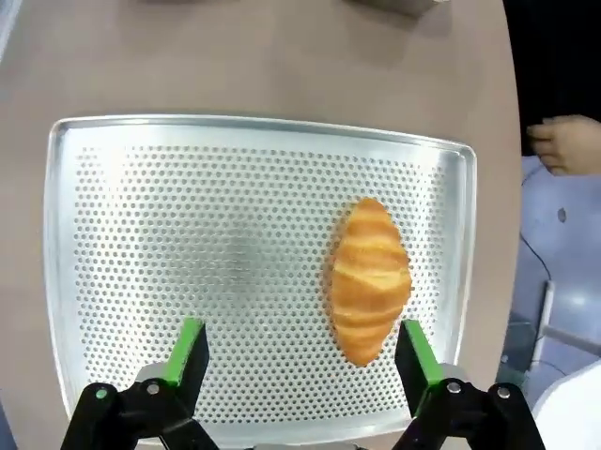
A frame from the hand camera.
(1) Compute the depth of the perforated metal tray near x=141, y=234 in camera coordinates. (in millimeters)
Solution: approximately 266 millimeters
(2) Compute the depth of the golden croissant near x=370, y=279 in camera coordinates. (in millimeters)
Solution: approximately 254 millimeters
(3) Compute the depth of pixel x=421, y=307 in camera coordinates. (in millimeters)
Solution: approximately 316 millimeters
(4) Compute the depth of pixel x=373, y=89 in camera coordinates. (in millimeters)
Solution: approximately 297 millimeters
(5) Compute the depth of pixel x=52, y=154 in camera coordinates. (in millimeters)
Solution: approximately 240 millimeters
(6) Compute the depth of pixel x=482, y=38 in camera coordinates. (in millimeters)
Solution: approximately 318 millimeters
